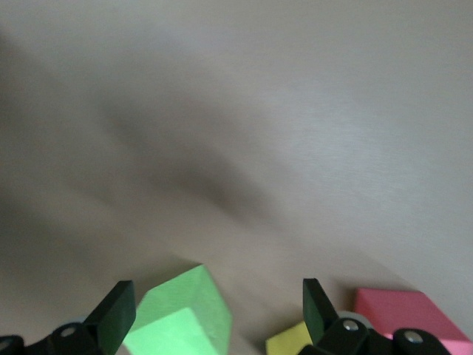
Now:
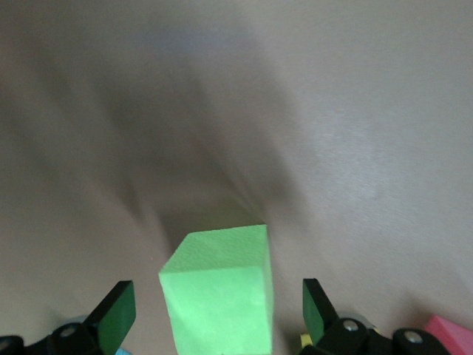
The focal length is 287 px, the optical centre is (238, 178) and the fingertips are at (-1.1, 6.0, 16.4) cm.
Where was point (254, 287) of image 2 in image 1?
[190, 323]
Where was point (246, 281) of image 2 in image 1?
[183, 321]
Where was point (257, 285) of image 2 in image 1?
[192, 320]
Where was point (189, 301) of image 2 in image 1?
[149, 349]
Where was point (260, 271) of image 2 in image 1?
[190, 310]
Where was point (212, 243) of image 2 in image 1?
[162, 295]
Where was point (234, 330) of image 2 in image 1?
out of view
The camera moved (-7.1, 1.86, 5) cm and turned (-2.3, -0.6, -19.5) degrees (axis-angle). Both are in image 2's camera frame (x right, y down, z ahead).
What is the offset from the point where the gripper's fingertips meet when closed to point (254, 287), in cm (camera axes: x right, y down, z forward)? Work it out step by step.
Same point in image 1: (190, 323)
Lens distortion: small
With the camera's turn undone = (190, 323) rotated by (2.3, 0.6, 19.5) degrees = (151, 286)
Shift in x = 151 − 254 = -103 px
Pixels from centre = 151 − 238 = -87 px
Depth = (focal length × move right − pixels from centre × move ahead) ÷ shift = (287 × (-7.1) − (-87) × 5) ÷ (-103) = (-2037.7 − (-435)) ÷ (-103) = -1602.7 ÷ (-103) = 15.6 cm
Right of the camera = (x − centre x) × depth ÷ focal length = (254 − 238) × 15.6 ÷ 287 = 0.9 cm
Down from the camera = (y − centre y) × depth ÷ focal length = (287 − 178) × 15.6 ÷ 287 = 5.9 cm
From the fingertips = (right, down, depth) − fingertips = (0.9, 5.9, 15.6) − (-1.1, 6.0, 16.4) = (2.0, -0.1, -0.8) cm
Between the fingers? yes
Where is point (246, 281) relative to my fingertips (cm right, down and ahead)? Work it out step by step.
Same point in image 1: (183, 321)
Lens distortion: small
With the camera's turn undone = (183, 321) rotated by (2.3, 0.6, 19.5) degrees = (145, 281)
Shift in x = 145 − 246 = -101 px
Pixels from centre = 145 − 238 = -93 px
Depth = (focal length × move right − pixels from centre × move ahead) ÷ shift = (287 × (-7.1) − (-93) × 5) ÷ (-101) = (-2037.7 − (-465)) ÷ (-101) = -1572.7 ÷ (-101) = 15.6 cm
Right of the camera = (x − centre x) × depth ÷ focal length = (246 − 238) × 15.6 ÷ 287 = 0.4 cm
Down from the camera = (y − centre y) × depth ÷ focal length = (281 − 178) × 15.6 ÷ 287 = 5.6 cm
From the fingertips = (right, down, depth) − fingertips = (0.4, 5.6, 15.6) − (-1.1, 6.0, 16.4) = (1.5, -0.4, -0.8) cm
Between the fingers? yes
